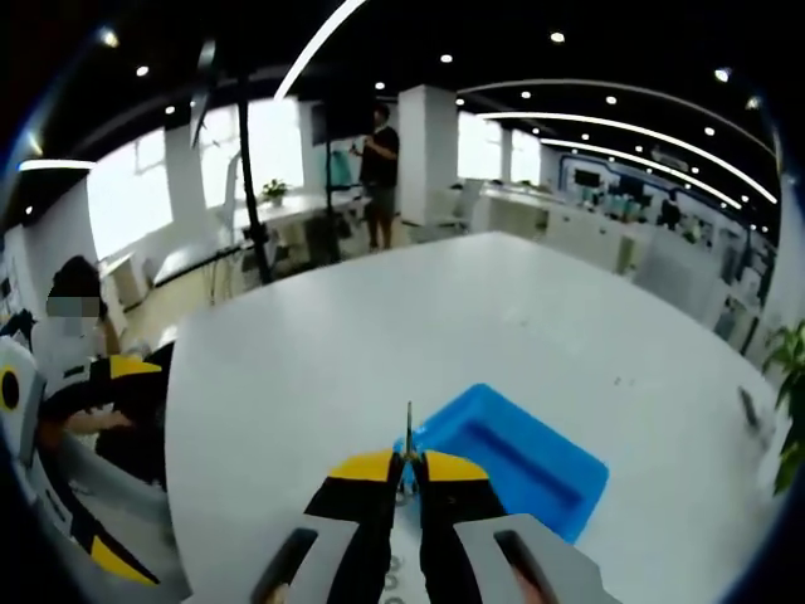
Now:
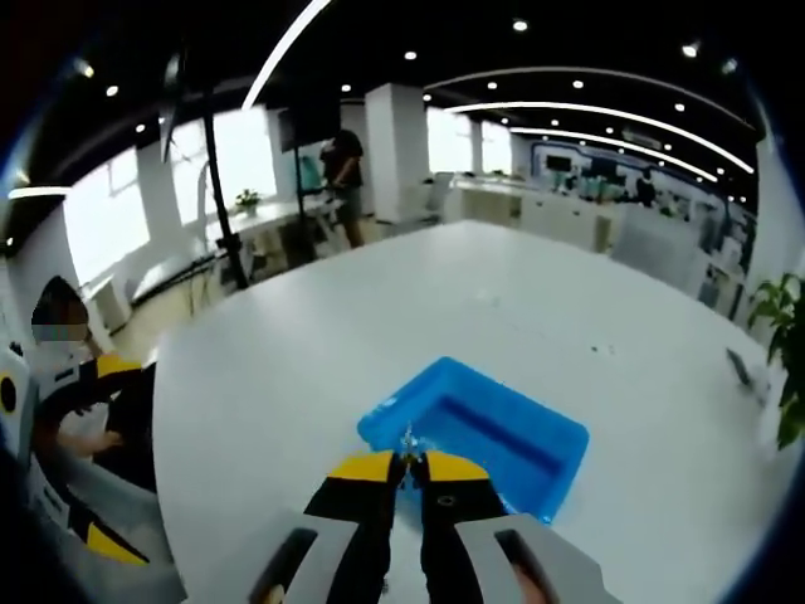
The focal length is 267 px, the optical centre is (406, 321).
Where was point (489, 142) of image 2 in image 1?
[519, 152]
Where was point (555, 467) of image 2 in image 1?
[574, 500]
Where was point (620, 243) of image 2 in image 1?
[643, 266]
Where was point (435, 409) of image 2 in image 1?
[463, 432]
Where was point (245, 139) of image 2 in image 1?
[277, 128]
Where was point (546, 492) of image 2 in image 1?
[564, 522]
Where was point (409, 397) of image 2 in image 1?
[442, 421]
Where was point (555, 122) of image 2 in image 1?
[585, 136]
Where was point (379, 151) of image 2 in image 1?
[409, 152]
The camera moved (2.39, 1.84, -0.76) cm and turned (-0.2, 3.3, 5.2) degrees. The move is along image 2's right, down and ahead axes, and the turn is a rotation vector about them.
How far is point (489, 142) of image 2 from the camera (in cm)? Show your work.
Same point in image 1: (519, 152)
Lens distortion: too large to triangulate
Estimated depth ≈ 419.6 cm
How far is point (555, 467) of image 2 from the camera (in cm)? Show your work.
Same point in image 1: (574, 500)
Lens distortion: too large to triangulate
Estimated depth ≈ 20.0 cm
